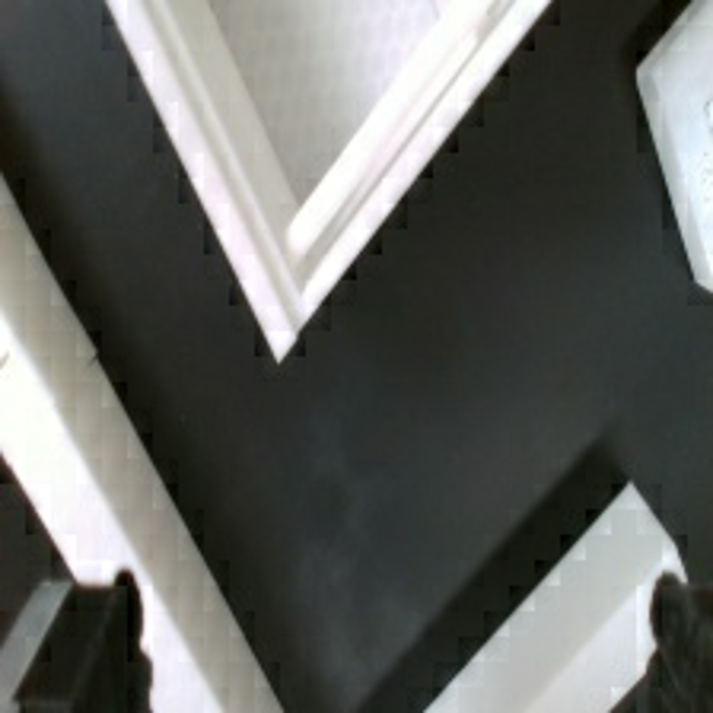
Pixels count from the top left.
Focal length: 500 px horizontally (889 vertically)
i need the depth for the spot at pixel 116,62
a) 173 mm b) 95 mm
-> a
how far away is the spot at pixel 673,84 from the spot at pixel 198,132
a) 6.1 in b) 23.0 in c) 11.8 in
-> a
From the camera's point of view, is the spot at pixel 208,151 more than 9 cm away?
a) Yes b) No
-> a
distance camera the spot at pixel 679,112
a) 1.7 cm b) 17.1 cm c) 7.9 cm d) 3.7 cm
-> b
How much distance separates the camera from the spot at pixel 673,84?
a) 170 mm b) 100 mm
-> a
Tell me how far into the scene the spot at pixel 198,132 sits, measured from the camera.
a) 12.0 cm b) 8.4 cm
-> a
